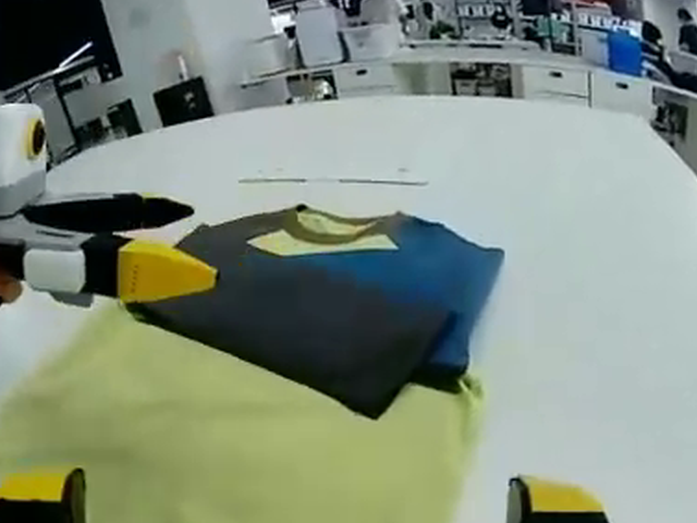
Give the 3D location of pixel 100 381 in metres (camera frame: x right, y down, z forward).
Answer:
(-0.195, 0.094, 0.254)

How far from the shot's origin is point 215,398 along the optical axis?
233 millimetres

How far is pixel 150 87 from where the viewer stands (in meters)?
2.620

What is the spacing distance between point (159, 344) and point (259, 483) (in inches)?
6.27

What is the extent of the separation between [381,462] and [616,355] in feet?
0.574

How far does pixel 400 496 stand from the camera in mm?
167

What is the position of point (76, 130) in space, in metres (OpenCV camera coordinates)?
(-4.167, -2.223, 4.830)

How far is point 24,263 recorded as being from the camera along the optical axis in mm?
133

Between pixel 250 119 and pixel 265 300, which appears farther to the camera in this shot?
pixel 250 119

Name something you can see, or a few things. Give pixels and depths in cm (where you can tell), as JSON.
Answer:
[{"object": "garment", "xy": [324, 294], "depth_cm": 30.7}, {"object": "white table", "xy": [638, 285]}, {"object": "template", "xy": [333, 180], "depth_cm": 52.8}]

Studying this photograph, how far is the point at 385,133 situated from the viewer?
690mm

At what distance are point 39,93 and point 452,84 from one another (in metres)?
5.987

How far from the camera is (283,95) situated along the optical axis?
2925mm

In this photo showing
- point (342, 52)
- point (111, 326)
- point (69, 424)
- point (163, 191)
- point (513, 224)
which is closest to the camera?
point (69, 424)

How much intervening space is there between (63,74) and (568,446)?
6918 millimetres

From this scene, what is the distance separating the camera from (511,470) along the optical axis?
0.168 metres

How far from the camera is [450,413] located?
20.5 centimetres

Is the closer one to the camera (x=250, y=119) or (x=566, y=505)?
(x=566, y=505)
